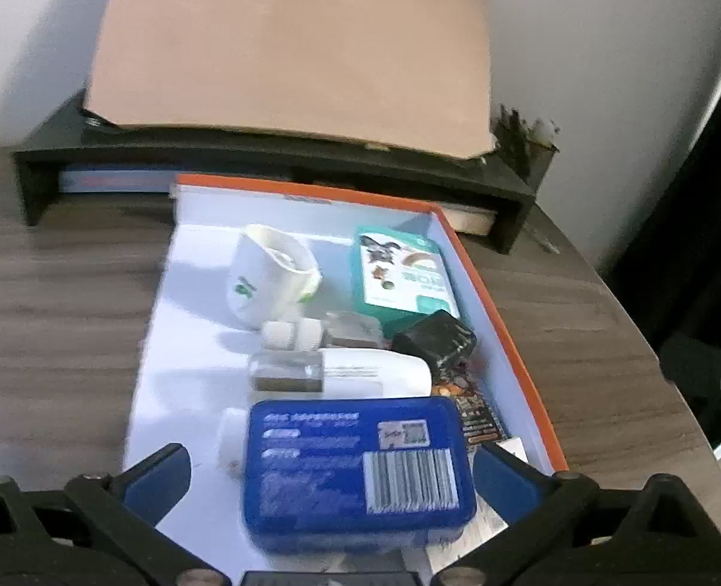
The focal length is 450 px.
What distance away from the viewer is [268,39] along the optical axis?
0.35 m

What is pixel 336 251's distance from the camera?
386 mm

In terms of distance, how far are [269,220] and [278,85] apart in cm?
12.4

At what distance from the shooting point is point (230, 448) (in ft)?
0.66

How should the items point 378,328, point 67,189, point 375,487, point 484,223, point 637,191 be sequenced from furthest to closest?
1. point 637,191
2. point 484,223
3. point 67,189
4. point 378,328
5. point 375,487

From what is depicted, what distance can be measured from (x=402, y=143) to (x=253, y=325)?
0.722 ft

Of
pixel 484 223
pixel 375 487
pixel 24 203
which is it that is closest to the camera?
pixel 375 487

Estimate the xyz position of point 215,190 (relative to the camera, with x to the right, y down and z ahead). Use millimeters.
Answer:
(-119, -87, 351)

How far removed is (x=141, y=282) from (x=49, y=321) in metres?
0.08

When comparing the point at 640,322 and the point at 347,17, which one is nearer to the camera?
the point at 347,17

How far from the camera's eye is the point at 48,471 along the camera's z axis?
0.589 ft

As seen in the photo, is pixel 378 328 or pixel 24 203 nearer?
pixel 378 328

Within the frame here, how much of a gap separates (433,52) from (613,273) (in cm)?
62.4

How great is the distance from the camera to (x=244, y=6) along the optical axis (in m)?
0.34

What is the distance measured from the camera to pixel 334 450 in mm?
162

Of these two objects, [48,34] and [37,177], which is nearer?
[37,177]

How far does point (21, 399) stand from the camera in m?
0.20

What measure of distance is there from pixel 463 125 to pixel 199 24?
0.892 feet

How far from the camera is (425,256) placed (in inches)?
14.01

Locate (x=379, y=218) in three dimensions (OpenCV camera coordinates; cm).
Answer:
(1.7, -6.7, 39.7)

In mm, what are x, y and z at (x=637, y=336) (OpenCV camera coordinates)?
(312, 39, 429)

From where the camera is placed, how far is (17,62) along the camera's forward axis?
381 millimetres

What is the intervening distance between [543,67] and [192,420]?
636 millimetres
